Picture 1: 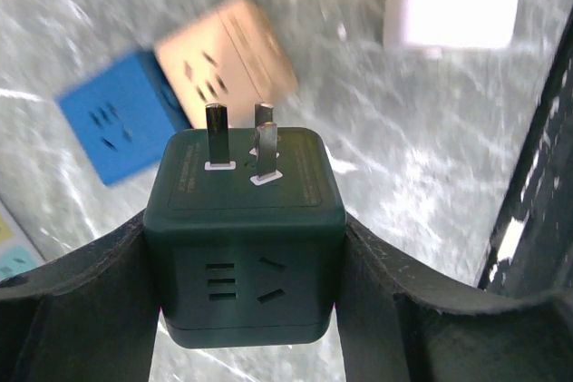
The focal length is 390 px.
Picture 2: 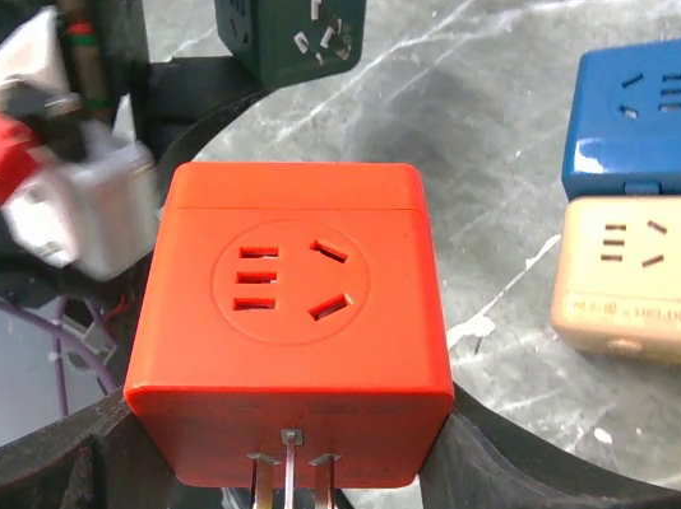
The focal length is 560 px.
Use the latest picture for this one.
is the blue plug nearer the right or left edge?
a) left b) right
b) right
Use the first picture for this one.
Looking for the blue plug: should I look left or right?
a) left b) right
a) left
